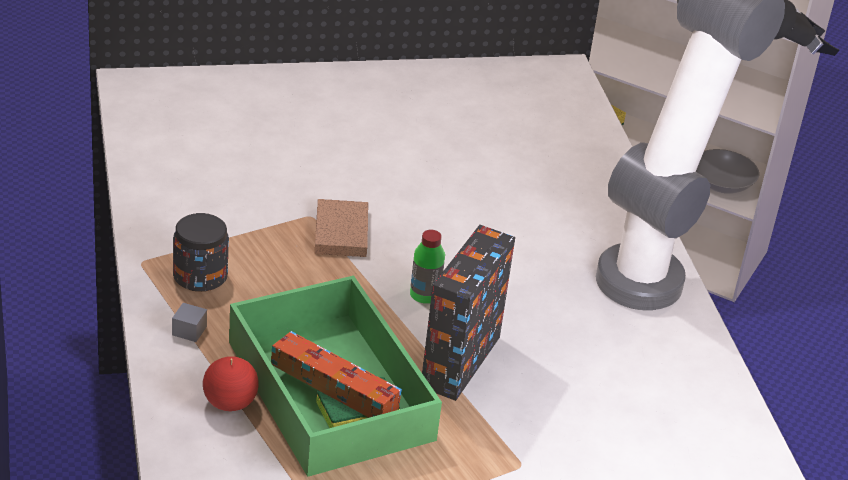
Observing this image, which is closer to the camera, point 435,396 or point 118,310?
point 435,396

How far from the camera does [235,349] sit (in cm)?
257.4

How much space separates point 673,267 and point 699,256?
1.353m

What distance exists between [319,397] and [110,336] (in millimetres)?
1177

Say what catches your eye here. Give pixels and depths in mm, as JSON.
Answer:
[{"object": "bottle", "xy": [427, 266], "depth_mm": 2669}, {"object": "box", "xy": [341, 228], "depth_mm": 2812}]

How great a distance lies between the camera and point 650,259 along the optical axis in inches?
107.10

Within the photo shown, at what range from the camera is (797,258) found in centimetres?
415.7

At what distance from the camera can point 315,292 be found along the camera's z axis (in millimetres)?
2607

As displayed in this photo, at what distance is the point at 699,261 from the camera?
13.458 feet

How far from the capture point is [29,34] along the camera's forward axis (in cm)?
464.0

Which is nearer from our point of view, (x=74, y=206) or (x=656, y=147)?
(x=656, y=147)

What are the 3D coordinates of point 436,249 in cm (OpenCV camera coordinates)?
(1.9, 1.5, 266.3)

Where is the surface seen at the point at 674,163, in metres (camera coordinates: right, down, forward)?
(0.379, -0.116, 2.626)

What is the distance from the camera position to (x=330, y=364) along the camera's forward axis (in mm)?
2484

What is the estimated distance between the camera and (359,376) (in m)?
2.469

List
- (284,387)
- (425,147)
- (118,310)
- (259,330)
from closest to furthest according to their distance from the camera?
(284,387) < (259,330) < (425,147) < (118,310)

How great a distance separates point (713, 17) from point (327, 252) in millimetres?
719

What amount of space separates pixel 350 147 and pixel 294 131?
0.107 m
